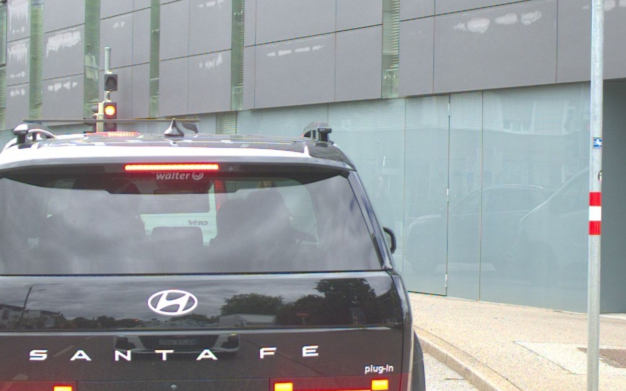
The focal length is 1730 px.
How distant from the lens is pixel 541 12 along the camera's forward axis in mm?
21702

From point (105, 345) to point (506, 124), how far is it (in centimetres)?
1724

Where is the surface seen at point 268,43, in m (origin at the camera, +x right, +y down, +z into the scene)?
(-0.76, -2.54, 29.15)

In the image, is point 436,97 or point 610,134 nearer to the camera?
point 610,134

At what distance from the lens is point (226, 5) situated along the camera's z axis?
101 ft

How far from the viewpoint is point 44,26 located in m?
40.9

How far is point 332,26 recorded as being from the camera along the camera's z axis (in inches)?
1065

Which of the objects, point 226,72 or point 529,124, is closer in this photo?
point 529,124

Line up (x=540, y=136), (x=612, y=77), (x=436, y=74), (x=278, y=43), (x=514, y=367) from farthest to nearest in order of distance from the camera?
1. (x=278, y=43)
2. (x=436, y=74)
3. (x=540, y=136)
4. (x=612, y=77)
5. (x=514, y=367)

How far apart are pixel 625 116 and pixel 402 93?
5076mm

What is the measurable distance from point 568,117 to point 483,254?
2563 mm

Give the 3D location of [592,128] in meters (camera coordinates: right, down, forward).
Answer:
(3.38, -0.80, 20.97)

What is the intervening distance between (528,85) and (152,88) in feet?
45.3

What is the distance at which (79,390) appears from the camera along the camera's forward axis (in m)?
5.72

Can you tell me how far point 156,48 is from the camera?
34181 mm

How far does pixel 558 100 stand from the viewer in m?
21.5

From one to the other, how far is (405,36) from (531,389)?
13806mm

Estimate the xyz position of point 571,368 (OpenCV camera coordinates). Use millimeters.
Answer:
(2005, 1328, 13382)

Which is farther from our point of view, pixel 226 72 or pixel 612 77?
pixel 226 72

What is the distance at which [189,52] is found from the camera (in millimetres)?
32534

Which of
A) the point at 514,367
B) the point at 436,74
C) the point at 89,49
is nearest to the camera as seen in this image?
the point at 514,367

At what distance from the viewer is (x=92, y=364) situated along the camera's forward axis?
5.78 metres

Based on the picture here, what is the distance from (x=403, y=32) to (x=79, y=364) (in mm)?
19724
